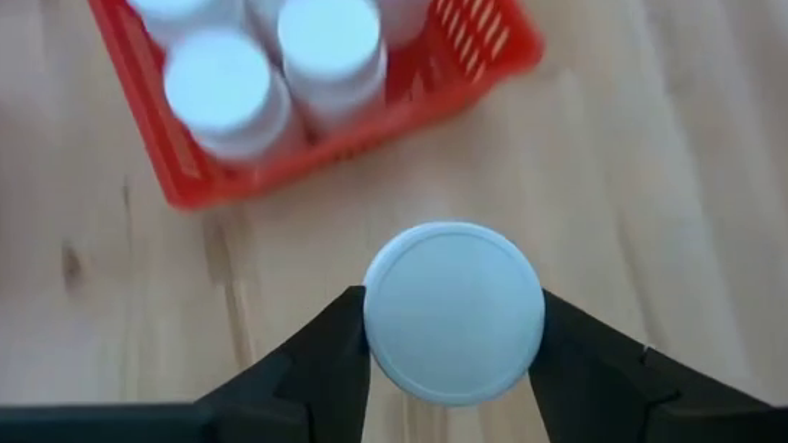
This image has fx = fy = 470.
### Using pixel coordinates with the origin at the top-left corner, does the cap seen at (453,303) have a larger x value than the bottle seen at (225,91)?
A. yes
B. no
A. yes

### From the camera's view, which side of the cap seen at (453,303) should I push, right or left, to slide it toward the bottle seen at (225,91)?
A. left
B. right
B. right

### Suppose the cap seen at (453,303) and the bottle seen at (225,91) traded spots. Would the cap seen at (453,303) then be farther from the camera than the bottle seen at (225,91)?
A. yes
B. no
A. yes

